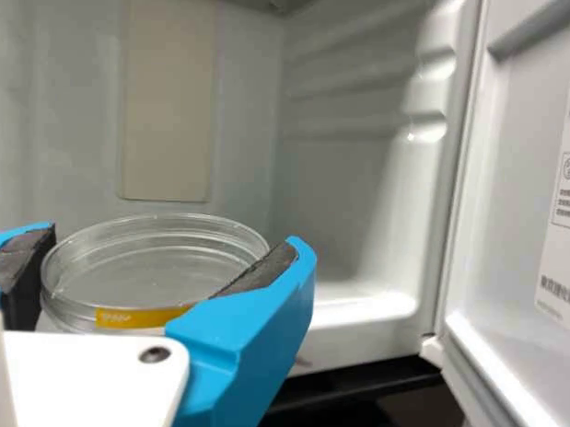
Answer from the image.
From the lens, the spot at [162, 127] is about 46.3 centimetres away.
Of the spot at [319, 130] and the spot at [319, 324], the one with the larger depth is the spot at [319, 130].
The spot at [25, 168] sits 39.9 centimetres from the camera.
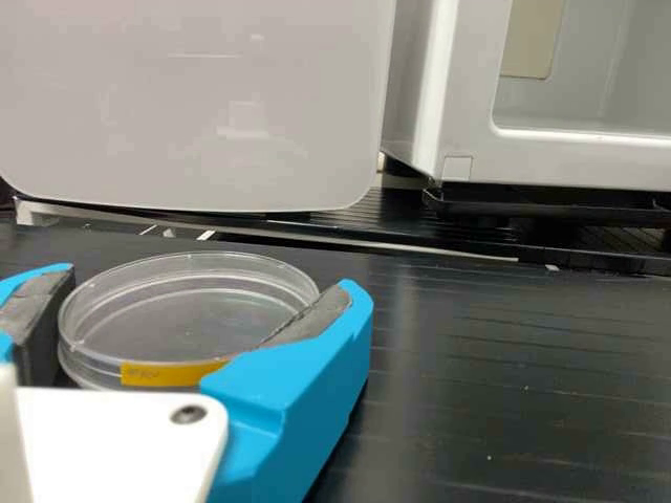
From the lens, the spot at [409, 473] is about 13.2 centimetres away.
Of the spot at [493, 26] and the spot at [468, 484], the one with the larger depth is the spot at [493, 26].
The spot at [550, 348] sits 19.8 centimetres from the camera.
